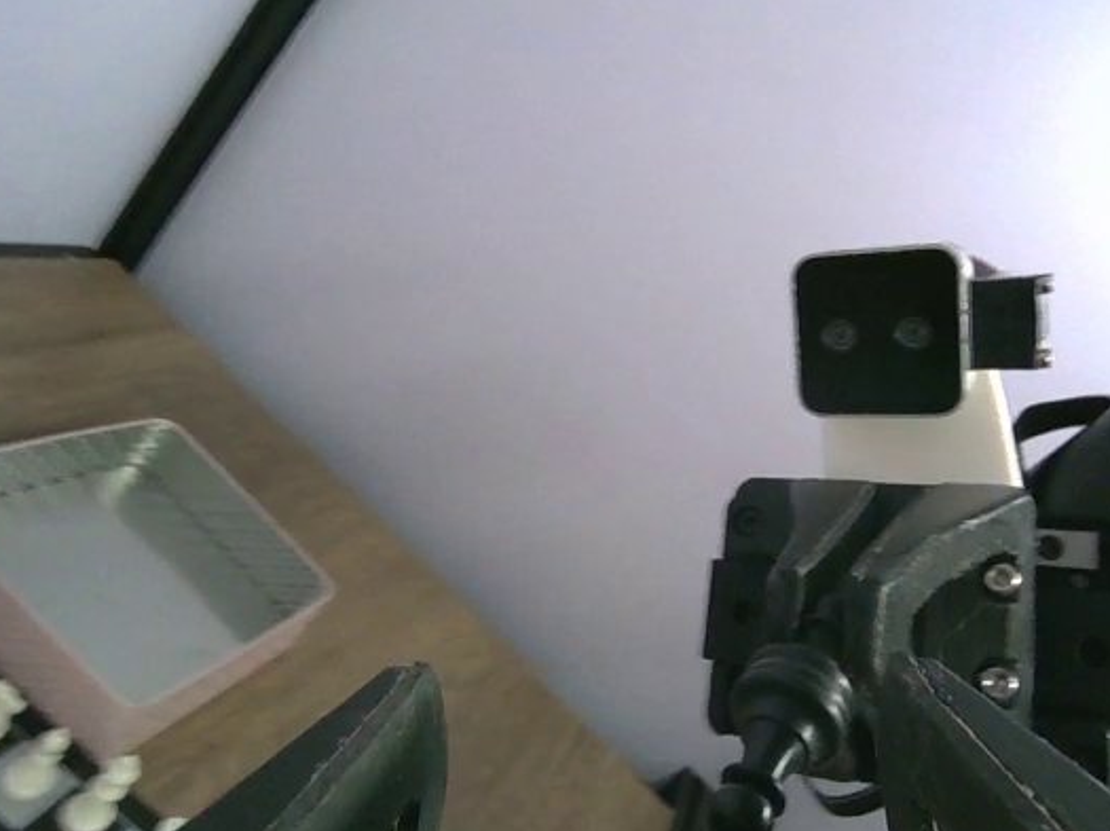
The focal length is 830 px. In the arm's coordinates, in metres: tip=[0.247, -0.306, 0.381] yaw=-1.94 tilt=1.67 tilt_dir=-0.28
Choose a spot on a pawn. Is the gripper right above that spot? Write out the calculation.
Pawn: pixel (30, 772)
Spot straight below the gripper: below the image
Gap right in the image ≈ -0.081 m
Gap up in the image ≈ 0.216 m
Image right, in the arm's axes = (cos(yaw), sin(yaw)) = (cos(-1.94), sin(-1.94)) = (-0.361, -0.933)
Image up, in the arm's axes = (-sin(yaw), cos(yaw)) = (0.933, -0.361)
Move = gap right · image right + gap up · image up = -0.081 · (-0.361, -0.933) + 0.216 · (0.933, -0.361) = (0.231, -0.002) m
New position = tip + move = (0.247, -0.306) + (0.231, -0.002) = (0.478, -0.308) m
Distance to move = √(0.231² + (-0.002)²) = 0.231 m
Lined up (within 0.02 m)? 0.231 ≥ 0.02, so no
